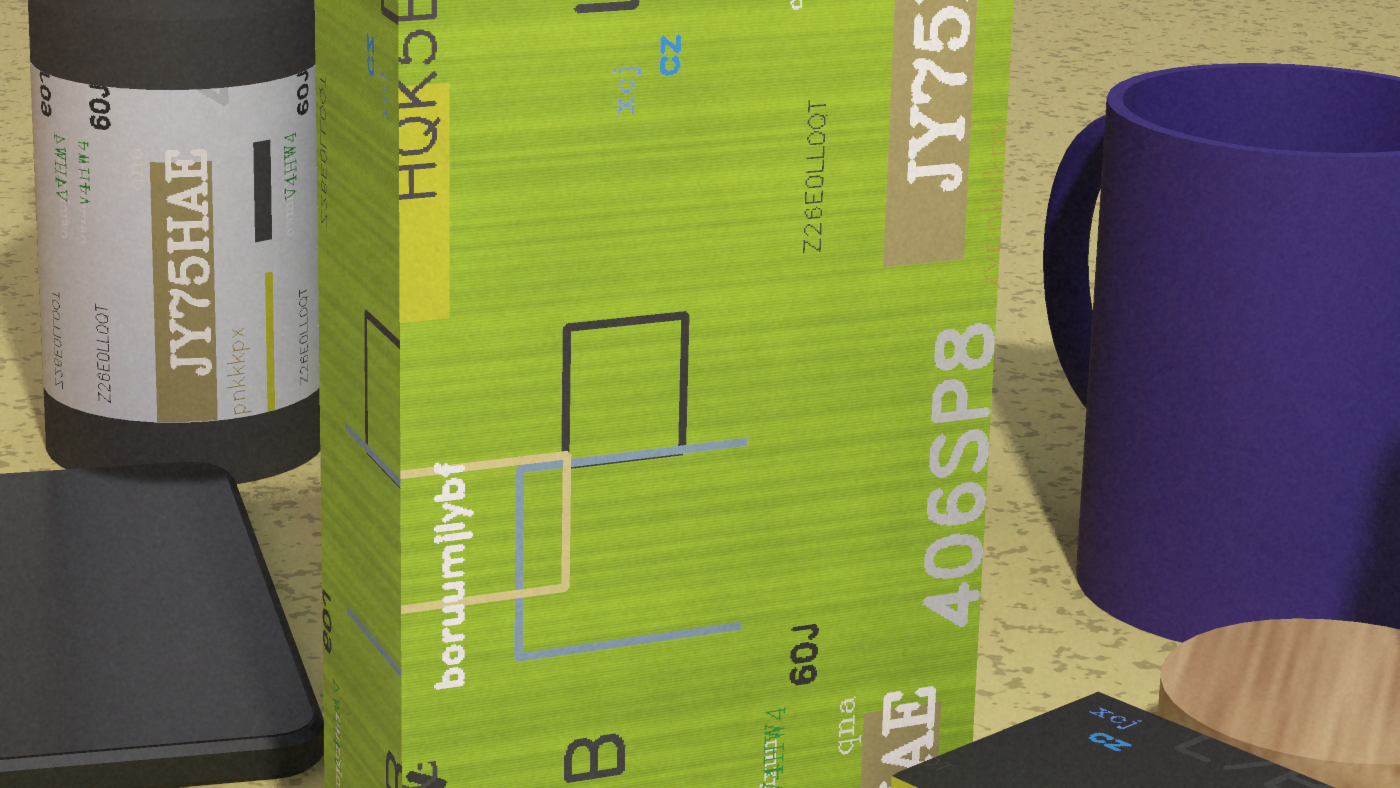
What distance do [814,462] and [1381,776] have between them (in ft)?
0.392

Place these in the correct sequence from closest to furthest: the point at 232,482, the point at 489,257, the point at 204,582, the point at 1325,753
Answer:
the point at 489,257, the point at 1325,753, the point at 204,582, the point at 232,482

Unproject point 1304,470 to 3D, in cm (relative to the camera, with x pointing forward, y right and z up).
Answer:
(63.5, 11.4, -1.4)

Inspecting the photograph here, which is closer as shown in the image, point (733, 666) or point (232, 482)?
point (733, 666)

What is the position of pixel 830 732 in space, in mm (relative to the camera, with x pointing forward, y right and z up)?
(512, 20, -51)

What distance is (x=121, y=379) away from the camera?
71.2 centimetres

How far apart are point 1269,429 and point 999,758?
141 mm

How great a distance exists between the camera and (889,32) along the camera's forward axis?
47.9 centimetres

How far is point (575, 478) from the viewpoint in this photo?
18.96 inches

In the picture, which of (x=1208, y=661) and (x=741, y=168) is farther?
(x=1208, y=661)

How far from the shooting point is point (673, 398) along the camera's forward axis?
1.588ft

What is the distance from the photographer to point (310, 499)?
28.14 inches

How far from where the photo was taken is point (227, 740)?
58.0 centimetres

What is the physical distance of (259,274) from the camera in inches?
27.99

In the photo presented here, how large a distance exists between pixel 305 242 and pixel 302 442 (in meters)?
0.045

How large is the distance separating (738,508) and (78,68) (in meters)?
0.255

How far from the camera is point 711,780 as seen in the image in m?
0.507

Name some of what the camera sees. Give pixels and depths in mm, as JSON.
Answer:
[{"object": "mug", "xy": [1235, 345], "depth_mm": 630}]
